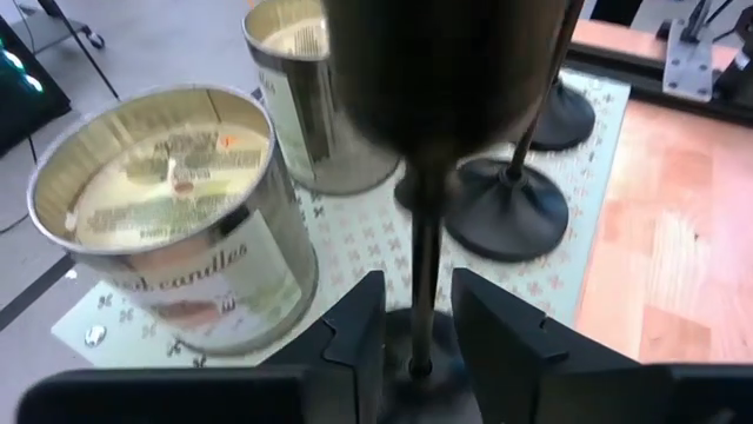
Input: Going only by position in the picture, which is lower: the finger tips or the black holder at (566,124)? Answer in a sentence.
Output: The finger tips are lower in the picture.
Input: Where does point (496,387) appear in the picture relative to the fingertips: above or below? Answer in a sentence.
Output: In the picture, point (496,387) is below the fingertips.
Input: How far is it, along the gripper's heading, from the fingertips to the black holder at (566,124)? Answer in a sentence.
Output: Along the gripper's pointing direction, the black holder at (566,124) lies ahead of the fingertips by 11.9 centimetres.
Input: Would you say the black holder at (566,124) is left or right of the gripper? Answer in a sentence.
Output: Horizontally, the black holder at (566,124) is offset from the gripper to the right.
